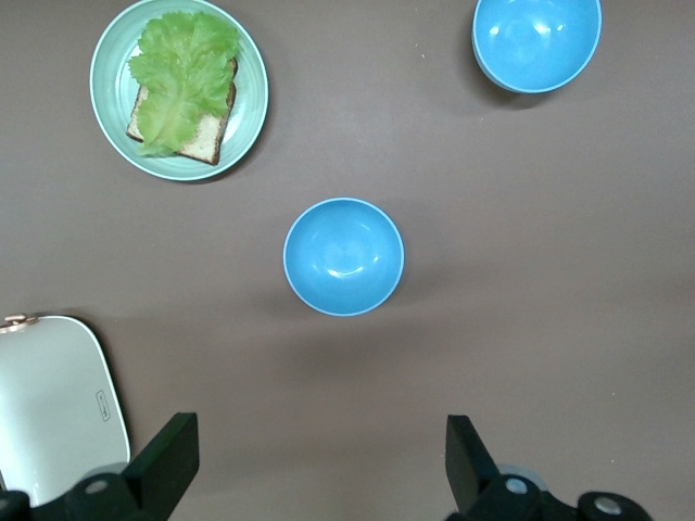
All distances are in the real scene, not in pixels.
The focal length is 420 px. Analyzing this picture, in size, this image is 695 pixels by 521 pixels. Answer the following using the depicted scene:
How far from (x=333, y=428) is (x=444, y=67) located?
472mm

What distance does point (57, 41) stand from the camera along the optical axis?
48.5 cm

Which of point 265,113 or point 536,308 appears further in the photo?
point 536,308

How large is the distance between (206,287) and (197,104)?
0.216 metres

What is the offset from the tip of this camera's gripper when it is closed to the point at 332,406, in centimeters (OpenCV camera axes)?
(-1.3, 12.4, 38.9)

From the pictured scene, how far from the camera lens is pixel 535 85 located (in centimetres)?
46.4

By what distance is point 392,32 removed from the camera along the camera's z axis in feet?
1.593

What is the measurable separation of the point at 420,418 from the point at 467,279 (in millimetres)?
195

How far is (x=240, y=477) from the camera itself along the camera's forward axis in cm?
56.8

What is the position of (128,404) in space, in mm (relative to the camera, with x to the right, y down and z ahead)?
(-293, 184, 551)

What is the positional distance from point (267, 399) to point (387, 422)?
6.32 inches

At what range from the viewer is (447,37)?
48.7 centimetres

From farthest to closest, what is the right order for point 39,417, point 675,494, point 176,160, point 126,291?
1. point 675,494
2. point 126,291
3. point 176,160
4. point 39,417

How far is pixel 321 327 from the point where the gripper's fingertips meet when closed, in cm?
37.4

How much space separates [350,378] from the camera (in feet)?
1.795

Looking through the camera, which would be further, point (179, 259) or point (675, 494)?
point (675, 494)

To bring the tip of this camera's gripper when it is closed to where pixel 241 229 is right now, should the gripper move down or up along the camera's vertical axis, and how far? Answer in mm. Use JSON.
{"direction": "up", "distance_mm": 106}

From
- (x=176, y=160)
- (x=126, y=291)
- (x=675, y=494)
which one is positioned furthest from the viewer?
(x=675, y=494)

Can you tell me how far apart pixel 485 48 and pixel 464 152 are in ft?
0.382

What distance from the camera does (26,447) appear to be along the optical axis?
40.2 centimetres

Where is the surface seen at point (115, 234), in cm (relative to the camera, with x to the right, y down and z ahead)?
(-29.1, -3.7, 51.8)

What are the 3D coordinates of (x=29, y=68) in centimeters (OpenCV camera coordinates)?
(-37.5, -23.0, 48.9)

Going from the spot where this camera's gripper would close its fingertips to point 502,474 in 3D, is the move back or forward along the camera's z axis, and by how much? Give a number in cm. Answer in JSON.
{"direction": "back", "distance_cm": 5.1}

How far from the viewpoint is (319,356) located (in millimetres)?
543

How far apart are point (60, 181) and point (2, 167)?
0.226 ft

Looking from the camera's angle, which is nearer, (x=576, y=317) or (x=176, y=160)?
(x=176, y=160)

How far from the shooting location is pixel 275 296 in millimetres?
531
